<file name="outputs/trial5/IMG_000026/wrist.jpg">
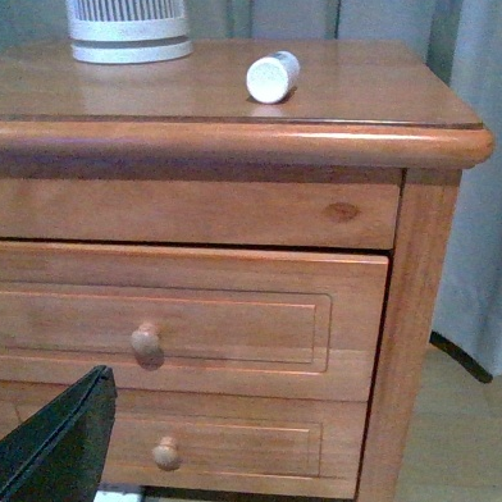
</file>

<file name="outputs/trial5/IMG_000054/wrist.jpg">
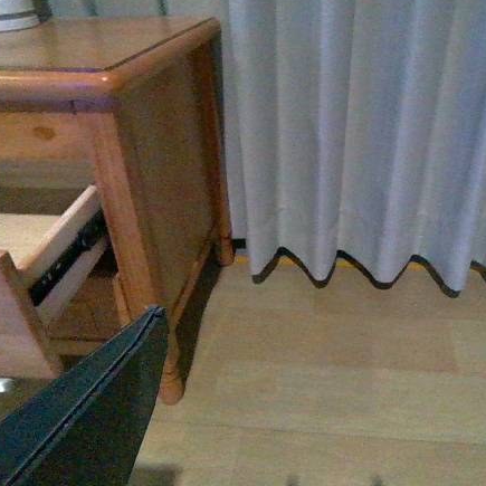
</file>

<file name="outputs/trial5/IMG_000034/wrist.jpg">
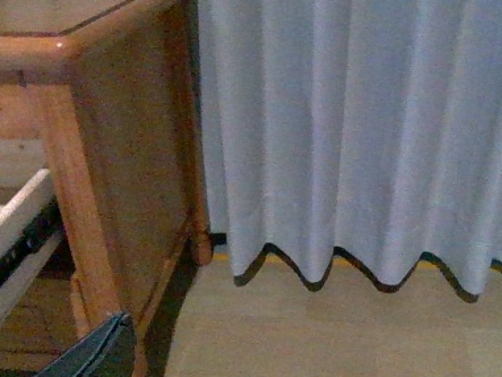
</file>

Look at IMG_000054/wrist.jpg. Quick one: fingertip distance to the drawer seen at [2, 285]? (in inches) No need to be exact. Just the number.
13
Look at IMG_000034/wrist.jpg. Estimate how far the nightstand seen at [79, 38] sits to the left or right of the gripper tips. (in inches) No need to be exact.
left 8
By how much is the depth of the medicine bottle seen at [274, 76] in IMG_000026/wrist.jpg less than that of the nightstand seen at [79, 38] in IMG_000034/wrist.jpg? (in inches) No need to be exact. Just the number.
3
